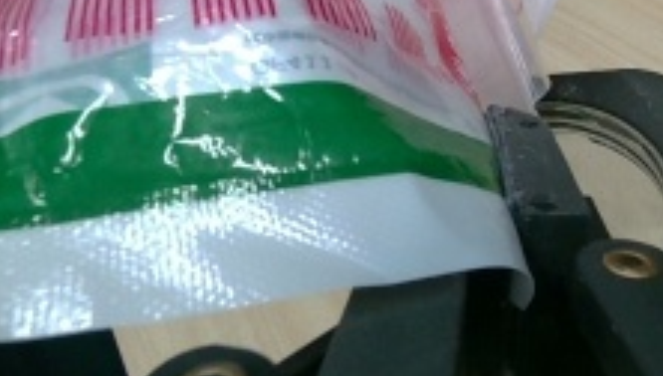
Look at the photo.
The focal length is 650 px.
<question>Determine the distance from point (64, 180) to point (494, 246). Give it in cm.</question>
<answer>Close to 5.0 cm.</answer>
<question>How far does point (494, 246) lie from the point of view of this shot? Give it in cm.</question>
<answer>Depth: 7.6 cm.</answer>
<question>what's the real distance point (120, 279) to point (392, 243)
Give it in cm.</question>
<answer>Around 3.0 cm, point to point.</answer>
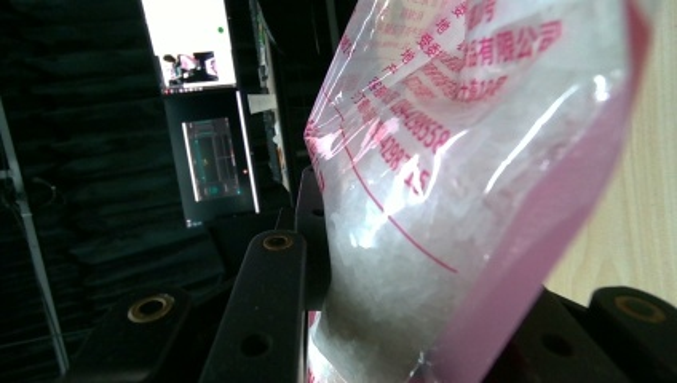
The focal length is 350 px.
<question>Determine the distance from point (55, 43) to point (158, 198). Give it in cm.</question>
<answer>Close to 98.0 cm.</answer>
<question>How far does point (35, 118) lie from the point of view of this shot? Give it in cm.</question>
<answer>Depth: 188.5 cm.</answer>
<question>what's the real distance point (35, 118) to point (98, 284)
Give it in cm.</question>
<answer>Around 100.0 cm, point to point.</answer>
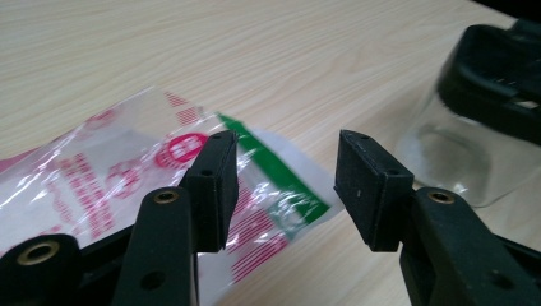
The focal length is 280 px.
<question>Determine the distance from point (484, 135) to point (26, 223). Give it in cm.</question>
<answer>Close to 23.0 cm.</answer>
<question>How far does point (81, 70) lie from the point of view of this shot? Give it in cm.</question>
<answer>Depth: 25.3 cm.</answer>
<question>what's the real distance point (218, 15) to point (522, 205)
Give it in cm.</question>
<answer>Around 34.5 cm, point to point.</answer>
